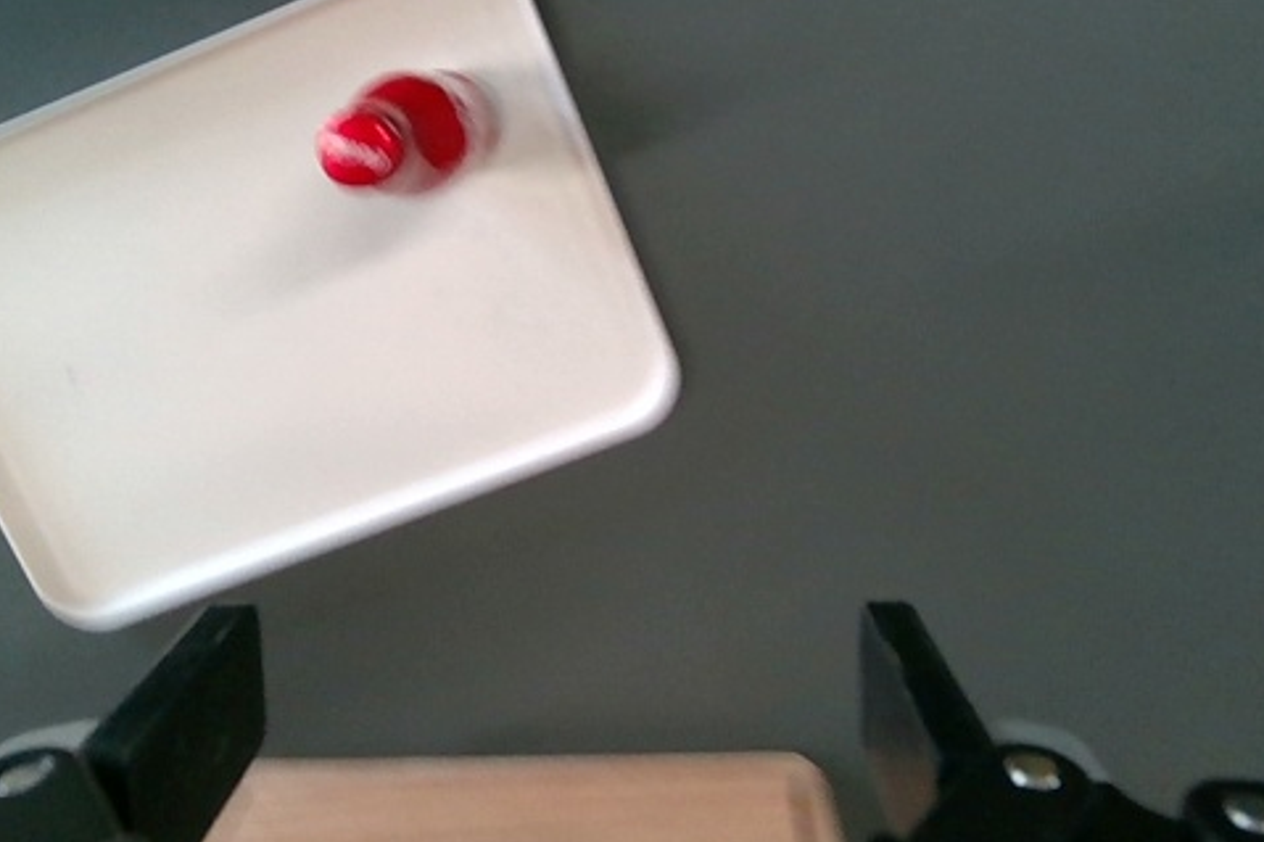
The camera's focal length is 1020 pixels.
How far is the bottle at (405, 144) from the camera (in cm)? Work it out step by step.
True span: about 5.2 cm
Opposite edges: (405, 72), (405, 191)
Span in the image = 191 - 72 = 119 px
Distance = focal length * true span / span in the image = 1020 * 5.2 / 119 = 44.6 cm
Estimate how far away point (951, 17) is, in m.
0.51
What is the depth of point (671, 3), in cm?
51.0
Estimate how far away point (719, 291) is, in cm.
53.5
